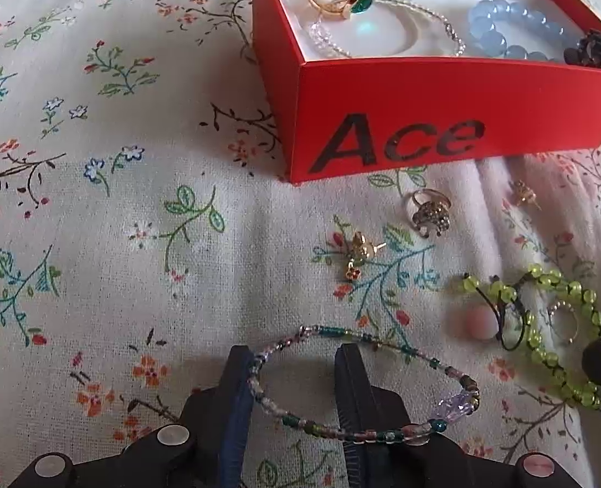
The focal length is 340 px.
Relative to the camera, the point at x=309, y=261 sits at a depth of 13.8cm.
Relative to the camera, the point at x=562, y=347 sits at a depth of 13.0cm.
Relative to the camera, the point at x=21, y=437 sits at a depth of 9.2cm.
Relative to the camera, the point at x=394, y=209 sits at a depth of 15.2cm.
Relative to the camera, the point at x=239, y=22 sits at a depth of 19.4cm.
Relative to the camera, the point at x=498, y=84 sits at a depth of 12.6cm.
